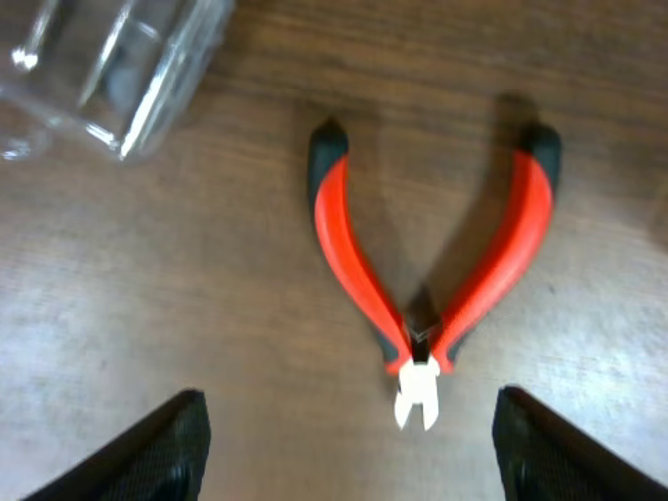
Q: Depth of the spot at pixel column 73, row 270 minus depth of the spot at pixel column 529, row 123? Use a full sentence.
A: The depth of the spot at pixel column 73, row 270 exceeds that of the spot at pixel column 529, row 123 by 2.3cm.
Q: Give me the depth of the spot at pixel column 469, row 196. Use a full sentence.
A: In this image, the depth of the spot at pixel column 469, row 196 is roughly 13.6cm.
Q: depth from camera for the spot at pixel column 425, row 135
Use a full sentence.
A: Relative to the camera, the spot at pixel column 425, row 135 sits at a depth of 13.0cm.
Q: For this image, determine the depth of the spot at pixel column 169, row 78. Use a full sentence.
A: The camera is separated from the spot at pixel column 169, row 78 by 12.1cm.
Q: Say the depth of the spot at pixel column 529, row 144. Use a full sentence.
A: The camera sees the spot at pixel column 529, row 144 at a depth of 12.2cm.
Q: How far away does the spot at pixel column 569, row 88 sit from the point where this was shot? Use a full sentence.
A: The estimated depth of the spot at pixel column 569, row 88 from the camera is 12.3cm.
